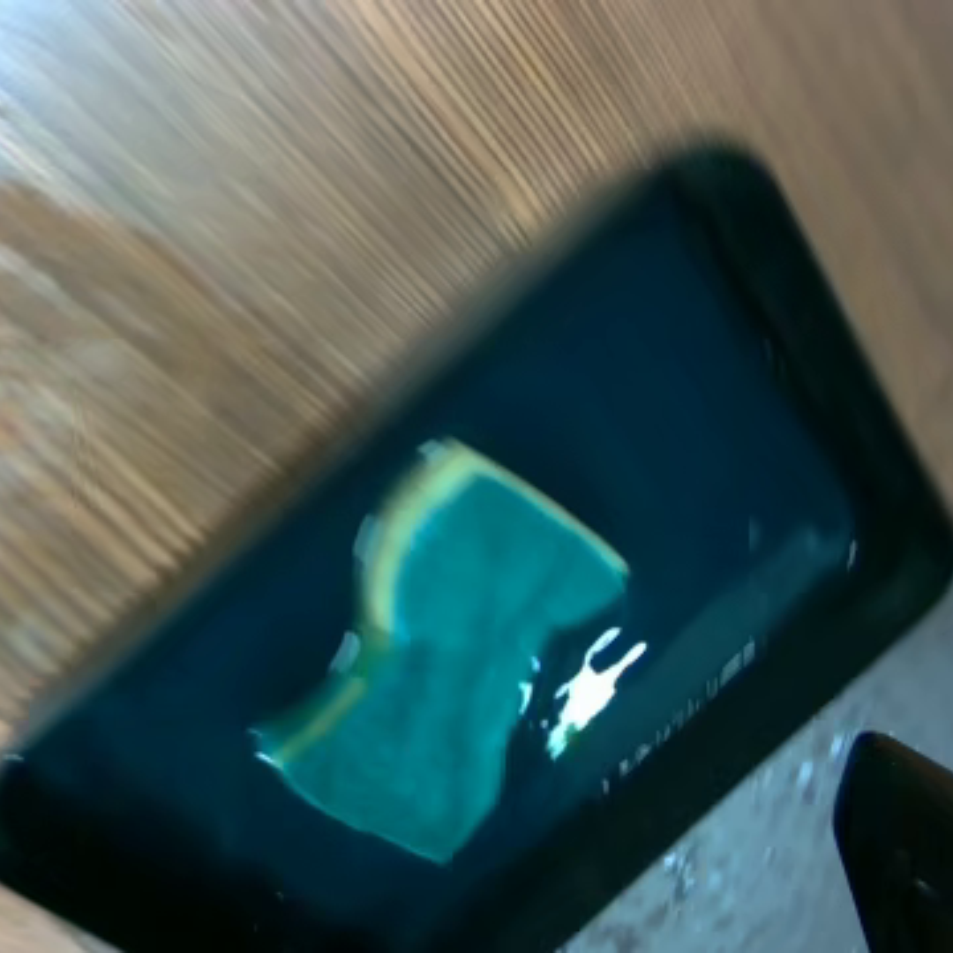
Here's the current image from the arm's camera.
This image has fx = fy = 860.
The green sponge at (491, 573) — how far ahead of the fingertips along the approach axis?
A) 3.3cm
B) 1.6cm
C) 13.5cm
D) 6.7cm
C
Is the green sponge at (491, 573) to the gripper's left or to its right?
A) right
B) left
A
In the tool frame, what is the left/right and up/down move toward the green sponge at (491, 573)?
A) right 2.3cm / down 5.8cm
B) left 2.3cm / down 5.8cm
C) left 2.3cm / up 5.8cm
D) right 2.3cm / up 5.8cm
A
